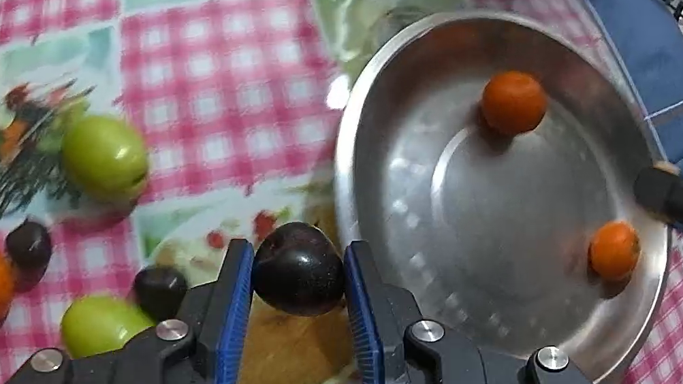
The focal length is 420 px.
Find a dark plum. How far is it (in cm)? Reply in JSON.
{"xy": [298, 269], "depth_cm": 10.8}
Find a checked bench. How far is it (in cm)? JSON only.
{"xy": [213, 65], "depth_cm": 23.9}
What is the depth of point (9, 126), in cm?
21.1
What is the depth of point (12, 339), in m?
0.165
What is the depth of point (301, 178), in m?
0.217
